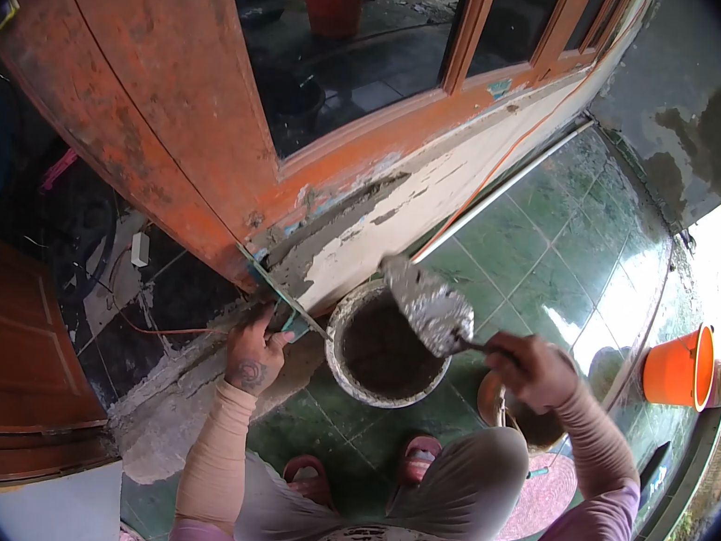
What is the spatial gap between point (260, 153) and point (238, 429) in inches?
12.46

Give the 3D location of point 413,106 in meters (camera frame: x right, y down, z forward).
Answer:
(0.059, -0.178, 0.271)

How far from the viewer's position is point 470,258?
825mm

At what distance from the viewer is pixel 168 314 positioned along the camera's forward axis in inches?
28.47

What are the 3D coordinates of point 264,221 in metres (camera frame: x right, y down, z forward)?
(-0.095, -0.048, 0.267)

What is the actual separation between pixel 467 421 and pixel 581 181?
44.56 inches

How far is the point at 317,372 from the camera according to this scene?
70.8 centimetres

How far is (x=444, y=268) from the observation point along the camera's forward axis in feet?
2.668

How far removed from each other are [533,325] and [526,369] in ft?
2.041

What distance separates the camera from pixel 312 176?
265 millimetres

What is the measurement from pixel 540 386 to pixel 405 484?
523 mm

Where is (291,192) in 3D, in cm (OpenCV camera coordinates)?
(-6.6, -7.4, 26.0)

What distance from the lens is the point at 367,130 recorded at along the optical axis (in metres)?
0.257

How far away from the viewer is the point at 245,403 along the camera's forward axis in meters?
0.307

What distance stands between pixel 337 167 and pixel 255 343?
0.226 meters

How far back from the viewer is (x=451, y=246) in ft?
2.707

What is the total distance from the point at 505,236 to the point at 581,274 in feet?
1.189

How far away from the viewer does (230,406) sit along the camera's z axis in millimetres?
297
